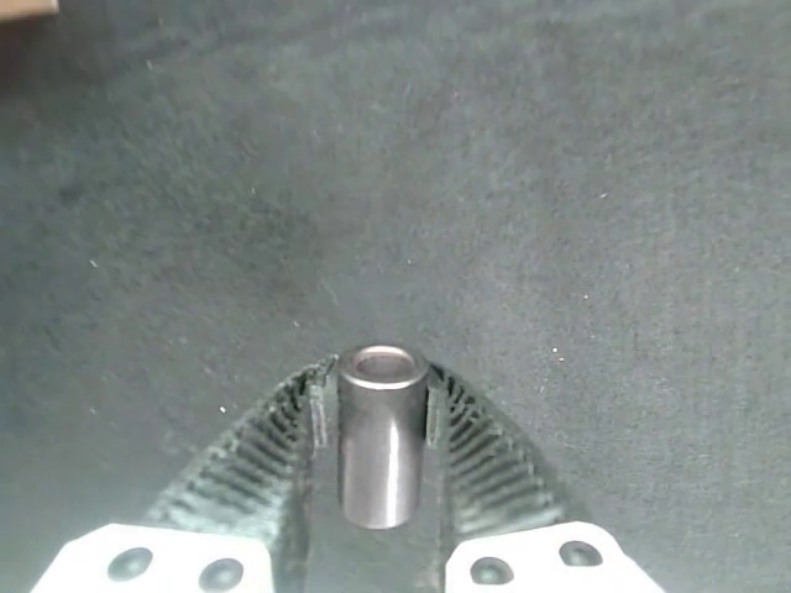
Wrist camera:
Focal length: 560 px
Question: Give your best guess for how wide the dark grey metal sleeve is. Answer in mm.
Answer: roughly 19 millimetres

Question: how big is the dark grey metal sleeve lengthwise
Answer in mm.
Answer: roughly 41 millimetres

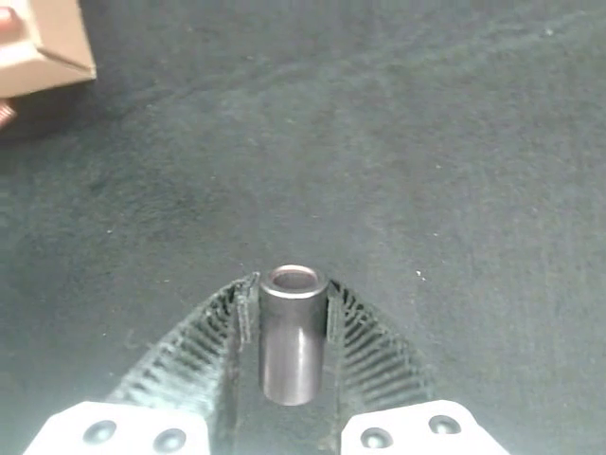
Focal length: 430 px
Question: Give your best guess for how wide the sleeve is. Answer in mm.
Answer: roughly 18 millimetres

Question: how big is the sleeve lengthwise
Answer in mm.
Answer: roughly 41 millimetres

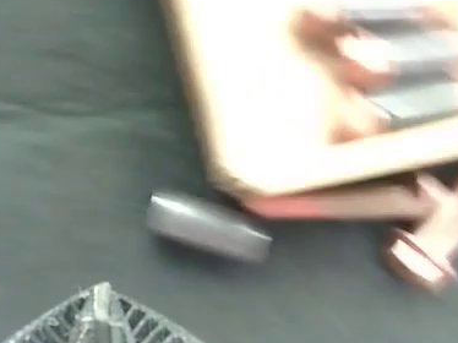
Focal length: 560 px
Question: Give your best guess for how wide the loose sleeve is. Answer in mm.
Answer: roughly 17 millimetres

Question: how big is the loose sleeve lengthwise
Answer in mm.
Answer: roughly 45 millimetres

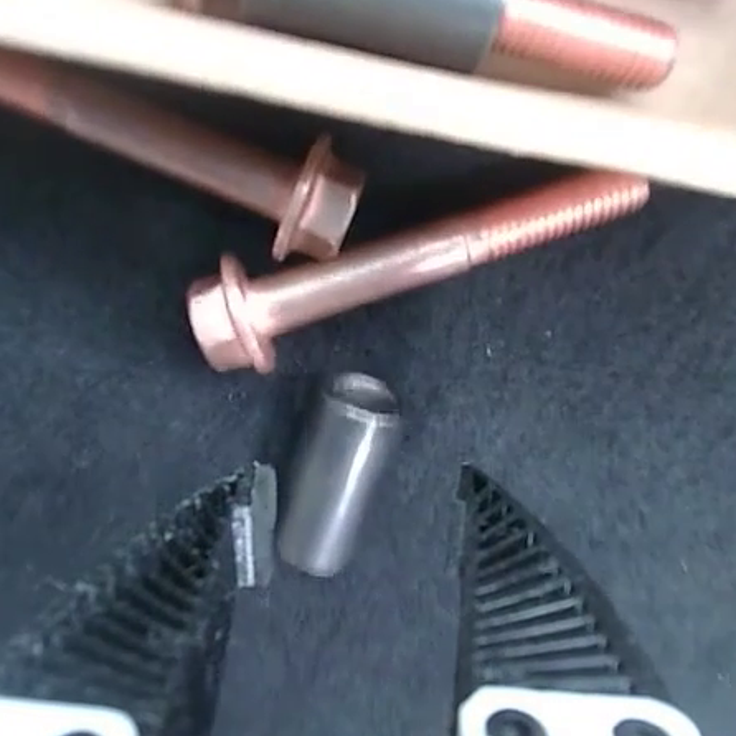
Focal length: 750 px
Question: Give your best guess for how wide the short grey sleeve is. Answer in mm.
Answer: roughly 18 millimetres

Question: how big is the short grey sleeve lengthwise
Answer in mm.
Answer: roughly 43 millimetres

